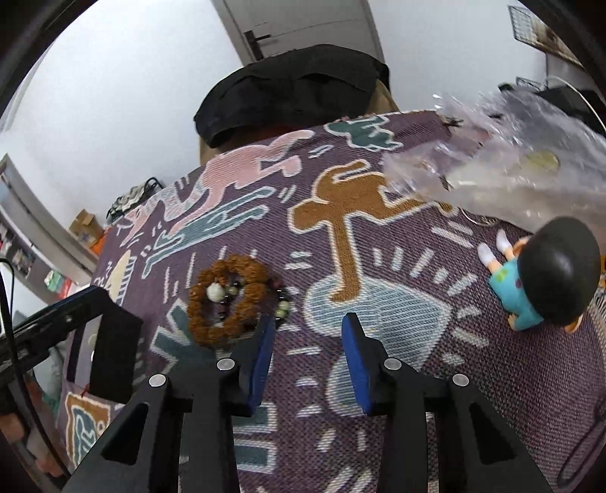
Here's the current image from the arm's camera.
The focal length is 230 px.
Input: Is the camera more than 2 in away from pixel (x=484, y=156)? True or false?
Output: True
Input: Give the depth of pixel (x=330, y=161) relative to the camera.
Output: ~11.7 in
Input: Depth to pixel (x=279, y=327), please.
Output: ~7.1 in
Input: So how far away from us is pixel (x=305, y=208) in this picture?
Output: ~10.0 in
